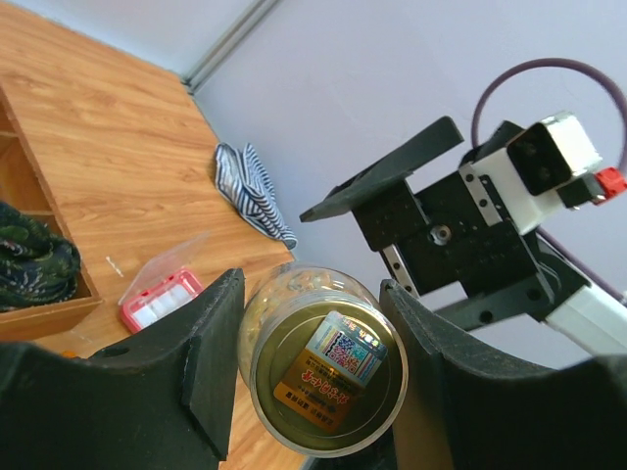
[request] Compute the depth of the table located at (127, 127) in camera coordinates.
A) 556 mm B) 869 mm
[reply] A
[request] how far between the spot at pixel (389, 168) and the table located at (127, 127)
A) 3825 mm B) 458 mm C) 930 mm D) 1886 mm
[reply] B
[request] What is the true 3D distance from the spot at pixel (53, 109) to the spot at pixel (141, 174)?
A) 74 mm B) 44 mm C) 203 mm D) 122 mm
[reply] D
